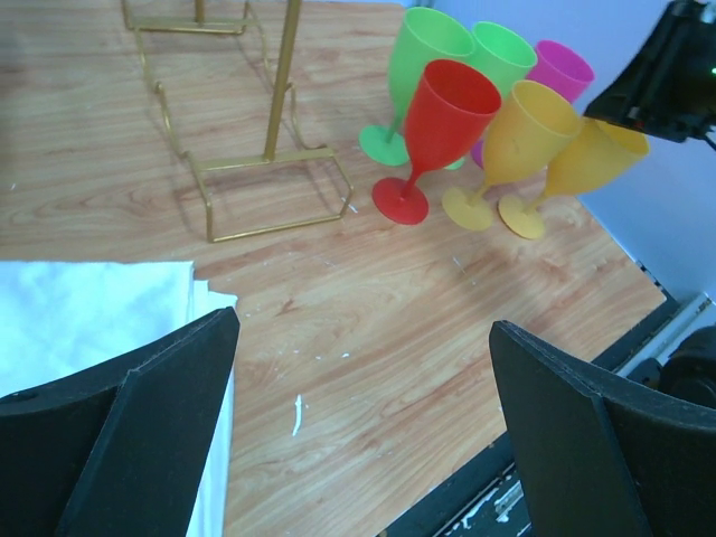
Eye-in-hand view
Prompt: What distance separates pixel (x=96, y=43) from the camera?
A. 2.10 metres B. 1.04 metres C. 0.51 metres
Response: C. 0.51 metres

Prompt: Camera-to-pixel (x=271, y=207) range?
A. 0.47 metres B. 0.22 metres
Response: A. 0.47 metres

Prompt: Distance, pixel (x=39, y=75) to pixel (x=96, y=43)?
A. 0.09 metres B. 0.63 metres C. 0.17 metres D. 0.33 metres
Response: A. 0.09 metres

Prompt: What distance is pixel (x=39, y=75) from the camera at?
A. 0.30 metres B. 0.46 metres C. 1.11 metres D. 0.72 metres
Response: B. 0.46 metres

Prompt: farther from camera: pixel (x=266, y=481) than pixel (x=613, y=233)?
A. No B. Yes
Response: A. No

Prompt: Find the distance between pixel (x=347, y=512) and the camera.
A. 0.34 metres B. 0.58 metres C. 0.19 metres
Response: A. 0.34 metres

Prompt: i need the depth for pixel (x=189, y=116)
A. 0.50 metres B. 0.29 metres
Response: A. 0.50 metres

